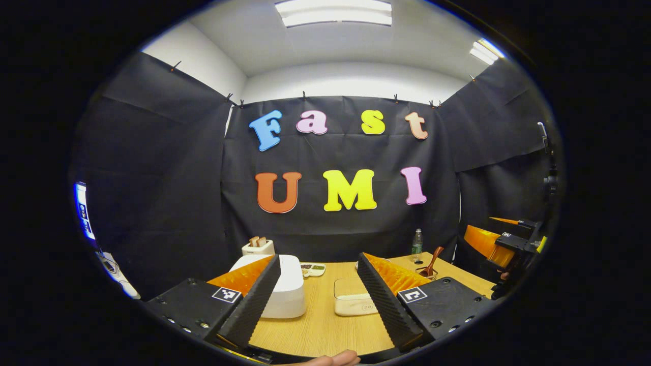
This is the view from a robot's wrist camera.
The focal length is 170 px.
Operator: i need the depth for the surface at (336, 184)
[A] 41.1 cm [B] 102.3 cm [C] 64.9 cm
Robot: [B]
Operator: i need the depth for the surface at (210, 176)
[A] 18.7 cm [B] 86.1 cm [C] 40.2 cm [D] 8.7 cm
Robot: [B]
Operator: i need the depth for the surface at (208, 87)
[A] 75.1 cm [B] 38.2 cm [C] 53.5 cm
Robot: [A]
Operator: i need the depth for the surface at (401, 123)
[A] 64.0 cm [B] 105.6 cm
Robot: [B]
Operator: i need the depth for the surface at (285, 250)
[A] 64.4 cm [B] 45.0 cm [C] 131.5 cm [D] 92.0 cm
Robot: [D]
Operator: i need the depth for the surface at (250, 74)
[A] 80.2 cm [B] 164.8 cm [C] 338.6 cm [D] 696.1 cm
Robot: [B]
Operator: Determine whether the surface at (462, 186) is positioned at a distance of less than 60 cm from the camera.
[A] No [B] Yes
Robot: [A]
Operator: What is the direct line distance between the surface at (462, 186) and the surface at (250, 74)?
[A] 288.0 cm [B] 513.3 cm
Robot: [A]
